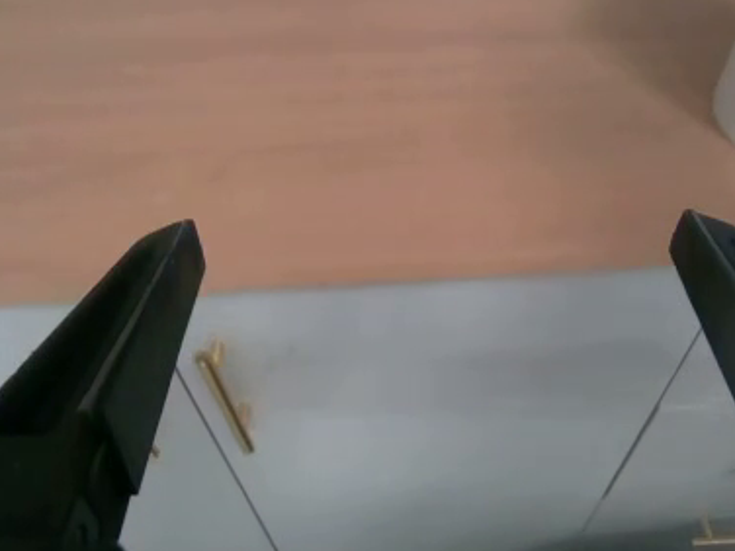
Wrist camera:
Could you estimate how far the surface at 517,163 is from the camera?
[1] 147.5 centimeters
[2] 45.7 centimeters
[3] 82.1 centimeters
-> [2] 45.7 centimeters
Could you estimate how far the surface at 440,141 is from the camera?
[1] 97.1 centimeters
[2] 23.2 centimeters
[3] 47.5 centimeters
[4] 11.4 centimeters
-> [3] 47.5 centimeters
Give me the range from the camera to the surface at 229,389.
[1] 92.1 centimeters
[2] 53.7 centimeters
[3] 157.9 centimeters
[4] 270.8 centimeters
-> [2] 53.7 centimeters
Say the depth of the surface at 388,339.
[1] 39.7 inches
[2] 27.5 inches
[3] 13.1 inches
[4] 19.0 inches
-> [4] 19.0 inches
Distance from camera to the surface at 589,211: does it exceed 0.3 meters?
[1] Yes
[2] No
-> [1] Yes
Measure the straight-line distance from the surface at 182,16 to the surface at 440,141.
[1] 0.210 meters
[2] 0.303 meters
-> [2] 0.303 meters
